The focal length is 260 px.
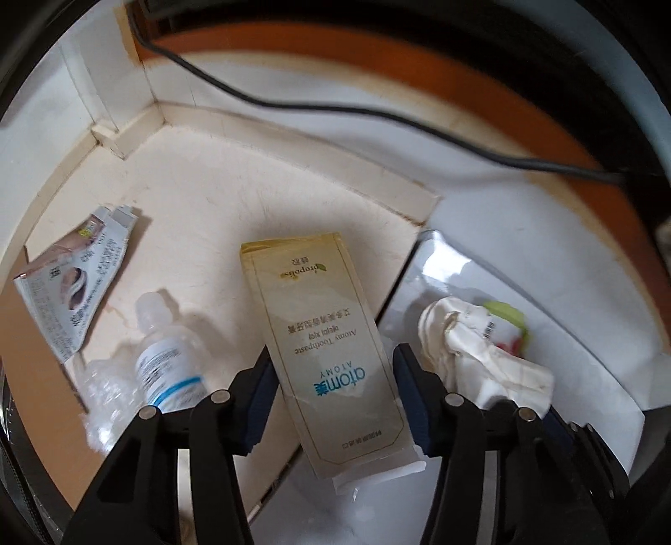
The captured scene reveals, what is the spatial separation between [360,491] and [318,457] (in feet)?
0.296

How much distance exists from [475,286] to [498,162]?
128mm

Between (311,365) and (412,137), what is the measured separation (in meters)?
0.157

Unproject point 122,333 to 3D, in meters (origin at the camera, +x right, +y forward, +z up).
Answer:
(-0.179, 0.161, -0.042)

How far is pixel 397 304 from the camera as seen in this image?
193 mm

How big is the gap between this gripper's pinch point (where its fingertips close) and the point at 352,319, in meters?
0.027

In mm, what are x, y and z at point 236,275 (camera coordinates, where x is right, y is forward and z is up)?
(-76, 190, 7)

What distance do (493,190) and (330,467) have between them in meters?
0.193

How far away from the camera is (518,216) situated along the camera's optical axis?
152 millimetres

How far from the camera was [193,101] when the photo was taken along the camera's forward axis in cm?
21.3

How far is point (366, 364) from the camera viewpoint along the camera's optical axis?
0.351 feet

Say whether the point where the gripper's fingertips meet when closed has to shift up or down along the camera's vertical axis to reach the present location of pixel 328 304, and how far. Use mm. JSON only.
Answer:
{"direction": "up", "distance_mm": 26}

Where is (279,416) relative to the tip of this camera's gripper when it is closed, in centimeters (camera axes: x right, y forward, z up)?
(-3.7, 2.4, -5.3)

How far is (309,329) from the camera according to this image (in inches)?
4.24

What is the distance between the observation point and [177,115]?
0.245 metres

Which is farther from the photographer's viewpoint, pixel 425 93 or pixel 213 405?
pixel 425 93

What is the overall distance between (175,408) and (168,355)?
29mm

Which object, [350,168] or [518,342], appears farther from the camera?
[350,168]

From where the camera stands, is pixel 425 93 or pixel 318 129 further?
pixel 318 129

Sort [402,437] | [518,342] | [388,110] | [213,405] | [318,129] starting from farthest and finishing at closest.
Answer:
1. [318,129]
2. [518,342]
3. [388,110]
4. [402,437]
5. [213,405]

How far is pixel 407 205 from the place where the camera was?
0.210 metres

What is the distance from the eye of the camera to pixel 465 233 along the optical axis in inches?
7.77

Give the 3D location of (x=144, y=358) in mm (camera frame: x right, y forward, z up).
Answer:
(-104, 110, -41)

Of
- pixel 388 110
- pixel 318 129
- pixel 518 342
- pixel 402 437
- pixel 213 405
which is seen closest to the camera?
pixel 213 405

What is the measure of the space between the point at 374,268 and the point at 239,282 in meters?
0.105

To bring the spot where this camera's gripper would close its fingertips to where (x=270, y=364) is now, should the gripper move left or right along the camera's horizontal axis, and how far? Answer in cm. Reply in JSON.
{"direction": "left", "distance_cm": 2.6}

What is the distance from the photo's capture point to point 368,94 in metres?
0.136
